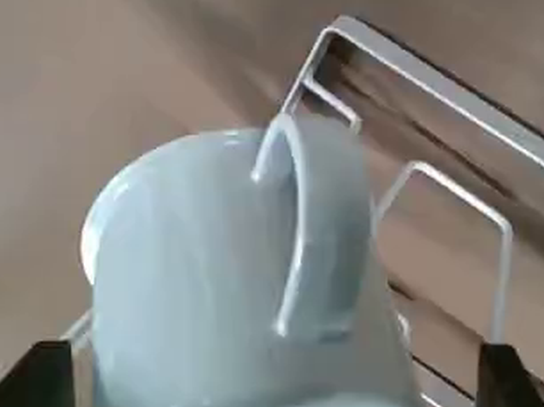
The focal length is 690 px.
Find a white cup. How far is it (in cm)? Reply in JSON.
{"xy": [251, 343], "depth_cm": 11.5}
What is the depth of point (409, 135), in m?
0.255
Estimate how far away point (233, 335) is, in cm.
11.6
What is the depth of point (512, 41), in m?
0.225
